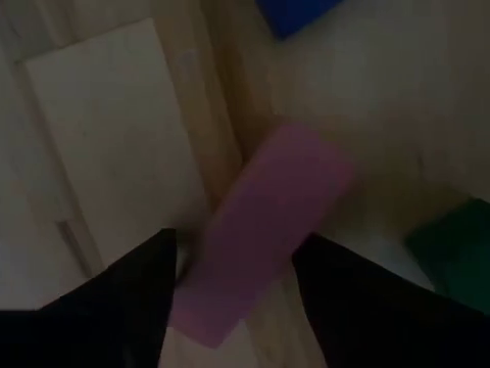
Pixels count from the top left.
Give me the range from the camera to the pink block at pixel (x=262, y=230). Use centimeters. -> It's 9 cm away.
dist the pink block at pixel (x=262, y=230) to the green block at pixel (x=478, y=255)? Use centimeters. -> 5 cm
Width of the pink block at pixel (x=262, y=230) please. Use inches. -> I'd estimate 1 in.
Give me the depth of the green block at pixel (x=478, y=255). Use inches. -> Close to 3 in.
